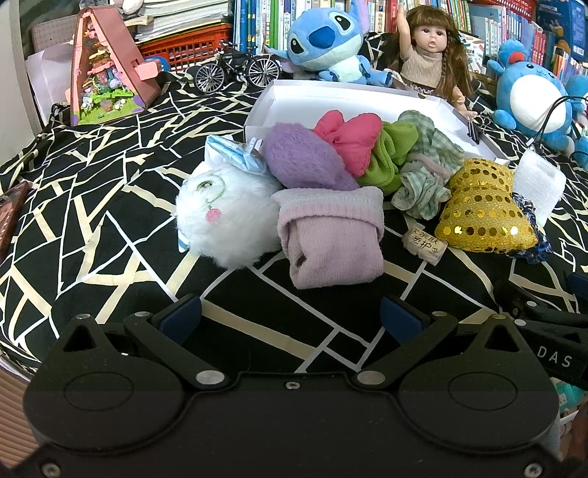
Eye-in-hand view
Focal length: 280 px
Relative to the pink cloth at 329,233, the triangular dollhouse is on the left in the image.
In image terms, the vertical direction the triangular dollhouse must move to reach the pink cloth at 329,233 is down.
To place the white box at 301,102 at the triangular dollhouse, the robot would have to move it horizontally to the left in the image.
